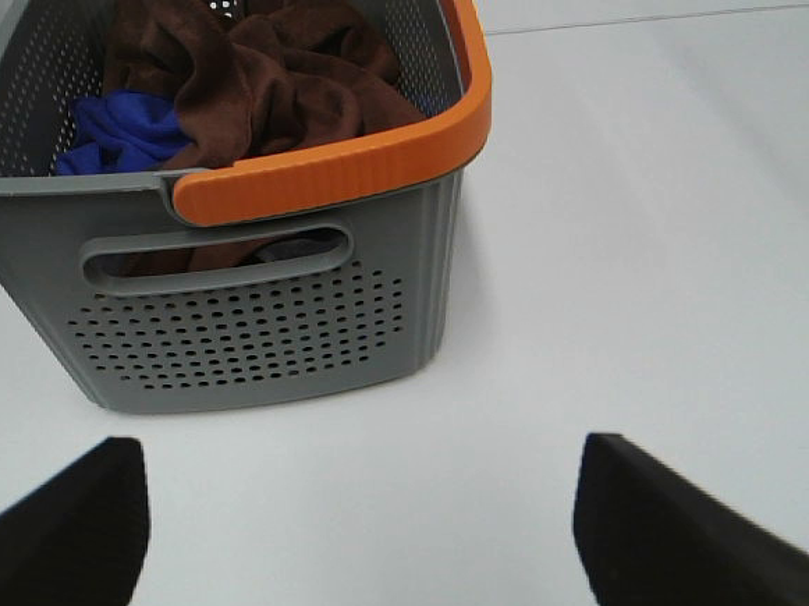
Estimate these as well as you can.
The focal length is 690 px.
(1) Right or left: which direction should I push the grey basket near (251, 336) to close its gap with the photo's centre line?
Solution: right
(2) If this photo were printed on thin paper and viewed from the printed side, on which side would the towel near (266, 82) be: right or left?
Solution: left
